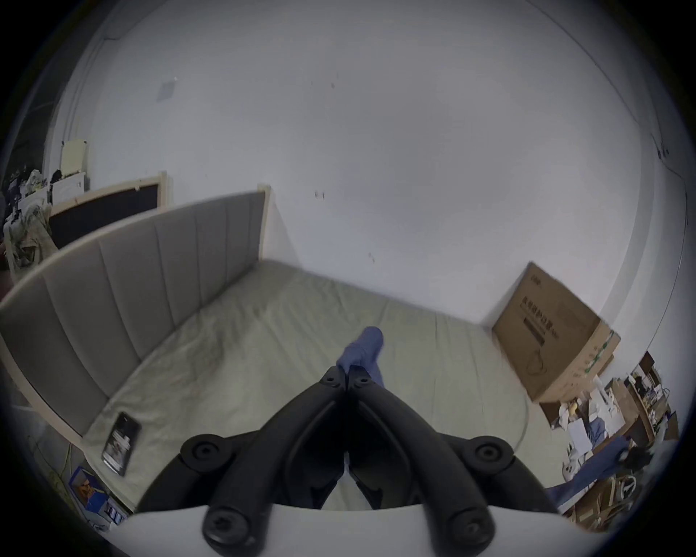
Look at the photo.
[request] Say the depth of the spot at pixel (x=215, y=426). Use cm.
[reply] Approximately 31.7 centimeters.
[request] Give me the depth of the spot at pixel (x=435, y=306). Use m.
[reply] Approximately 1.113 meters.
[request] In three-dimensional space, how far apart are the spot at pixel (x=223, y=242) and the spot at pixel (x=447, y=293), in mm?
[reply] Approximately 1117 millimeters.
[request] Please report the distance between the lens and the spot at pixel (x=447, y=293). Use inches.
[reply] Approximately 42.1 inches.
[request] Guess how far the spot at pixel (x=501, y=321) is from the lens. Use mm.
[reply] Approximately 1053 millimeters.
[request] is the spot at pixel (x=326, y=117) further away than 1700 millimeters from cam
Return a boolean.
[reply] False
